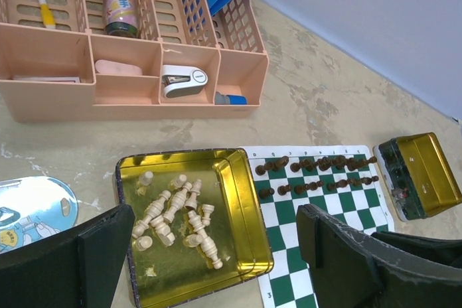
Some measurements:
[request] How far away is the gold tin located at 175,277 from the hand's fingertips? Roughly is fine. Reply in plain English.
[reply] The fingertips are 24cm from the gold tin located at 175,277.
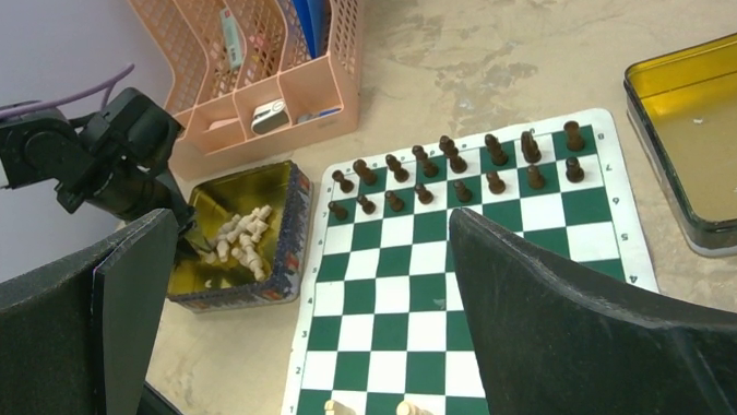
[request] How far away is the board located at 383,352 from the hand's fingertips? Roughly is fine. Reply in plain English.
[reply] The fingertips are 34cm from the board.
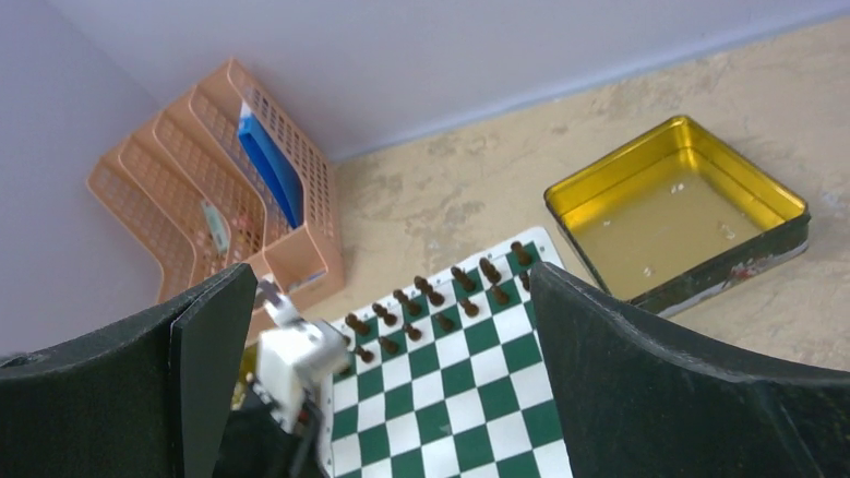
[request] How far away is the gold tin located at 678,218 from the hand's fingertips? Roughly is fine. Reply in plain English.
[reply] The fingertips are 44cm from the gold tin.
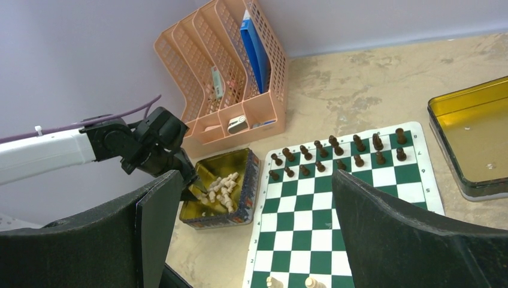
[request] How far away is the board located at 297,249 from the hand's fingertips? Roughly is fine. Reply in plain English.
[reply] The fingertips are 36cm from the board.
